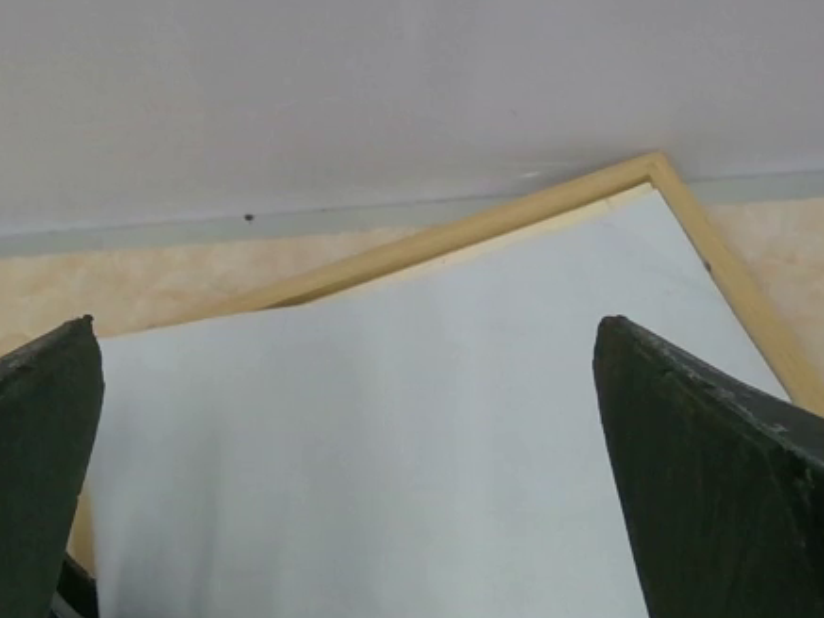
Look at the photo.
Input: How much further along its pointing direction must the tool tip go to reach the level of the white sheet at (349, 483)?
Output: 11 centimeters more.
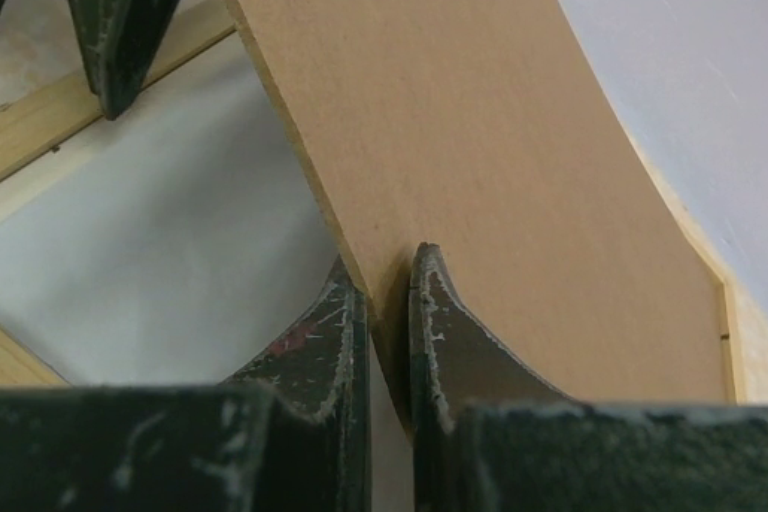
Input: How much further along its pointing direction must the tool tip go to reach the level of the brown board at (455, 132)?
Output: 6 centimeters more.
